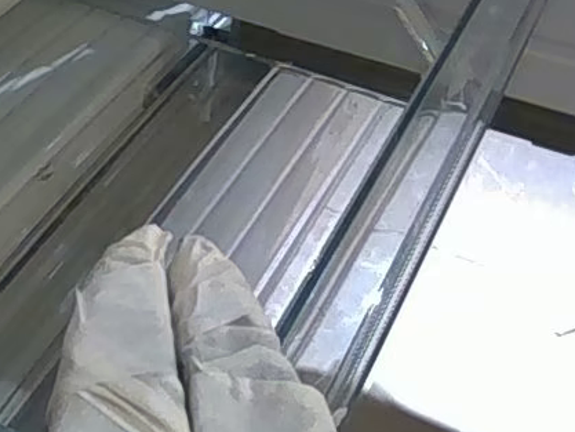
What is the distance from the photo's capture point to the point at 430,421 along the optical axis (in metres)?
1.470

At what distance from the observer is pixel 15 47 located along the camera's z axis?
0.595 meters

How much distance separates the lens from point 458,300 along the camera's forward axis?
1676mm

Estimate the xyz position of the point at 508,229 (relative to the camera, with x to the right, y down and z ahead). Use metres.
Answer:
(0.387, 0.029, 1.820)

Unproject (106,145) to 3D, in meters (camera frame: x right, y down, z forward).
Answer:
(-0.120, -0.047, 0.594)

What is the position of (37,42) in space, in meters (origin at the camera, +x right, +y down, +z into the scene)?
(-0.169, -0.118, 0.607)

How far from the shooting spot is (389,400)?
1.482 m

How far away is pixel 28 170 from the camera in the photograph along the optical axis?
0.538 metres

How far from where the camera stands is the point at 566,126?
0.656m

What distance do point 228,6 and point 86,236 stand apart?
8.08 inches

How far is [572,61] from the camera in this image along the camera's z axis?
62.8 cm

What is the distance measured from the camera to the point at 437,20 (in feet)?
2.070

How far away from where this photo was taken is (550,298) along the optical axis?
1706 mm
